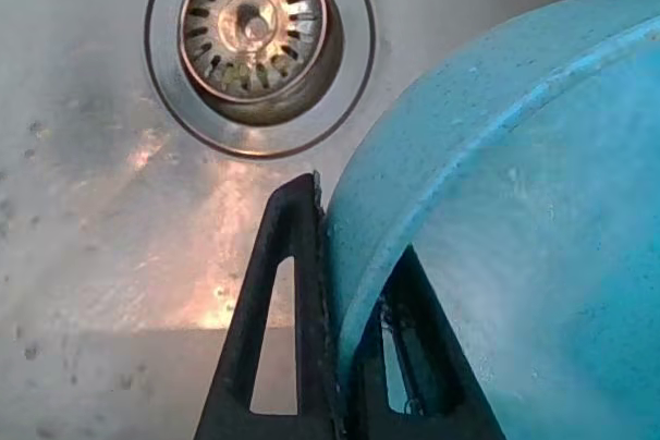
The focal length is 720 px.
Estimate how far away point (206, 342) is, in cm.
37.8
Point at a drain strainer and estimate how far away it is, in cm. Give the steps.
Location: (259, 26)
Edges: (146, 37), (371, 37)
Size in pixels = 371 - 146 = 225 px
Physical size ≈ 11.5 cm
Distance from the camera = focal length * physical size / size in pixels = 720 * 11.5 / 225 = 36.8 cm
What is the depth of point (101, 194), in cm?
35.2
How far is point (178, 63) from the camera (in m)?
0.349
